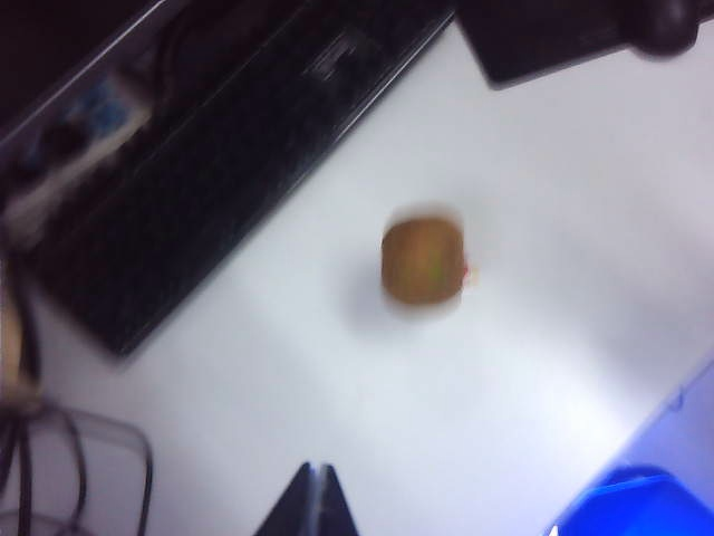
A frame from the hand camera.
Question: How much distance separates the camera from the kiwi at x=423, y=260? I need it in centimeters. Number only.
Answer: 30.4

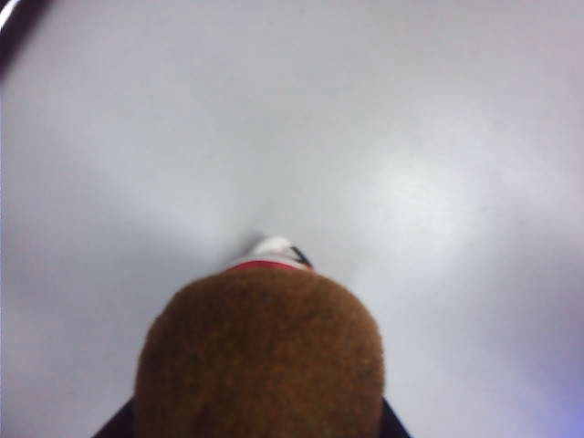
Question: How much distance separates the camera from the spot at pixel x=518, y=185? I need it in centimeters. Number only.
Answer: 18.1

